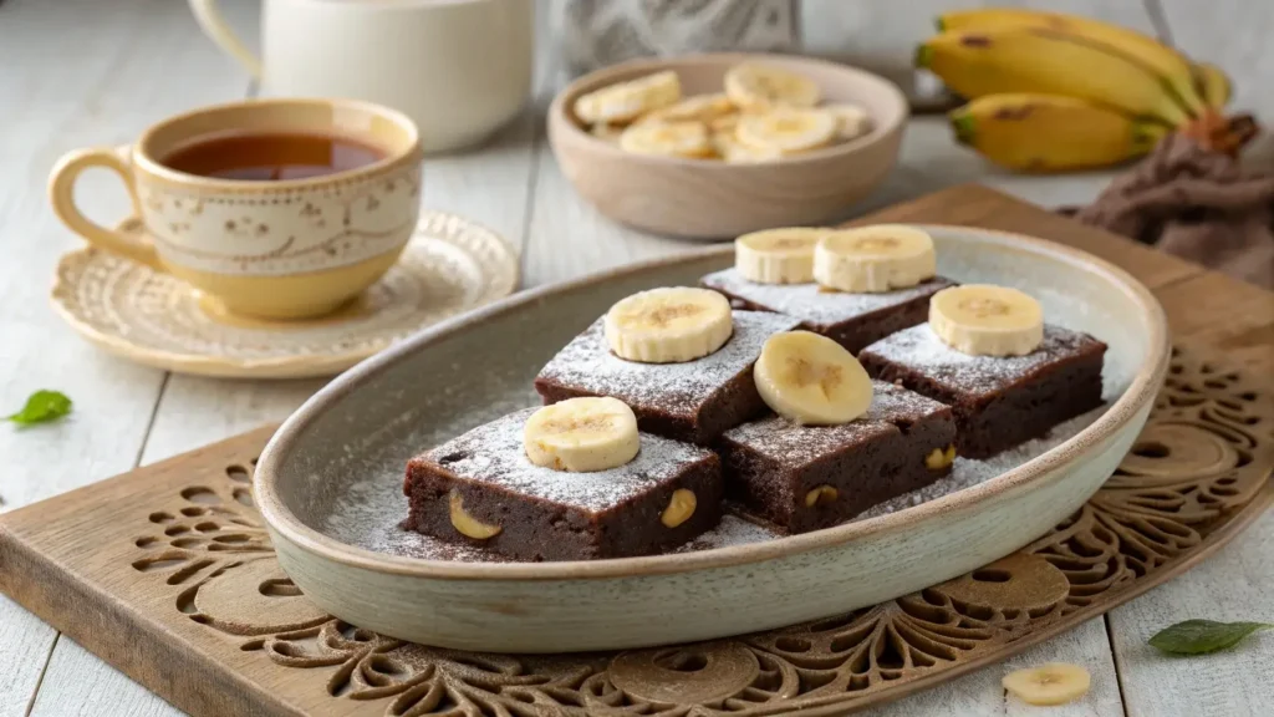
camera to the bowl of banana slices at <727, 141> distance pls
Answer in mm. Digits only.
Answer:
923
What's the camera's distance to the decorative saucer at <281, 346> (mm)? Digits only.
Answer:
808
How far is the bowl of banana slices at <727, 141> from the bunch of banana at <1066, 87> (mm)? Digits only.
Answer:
165
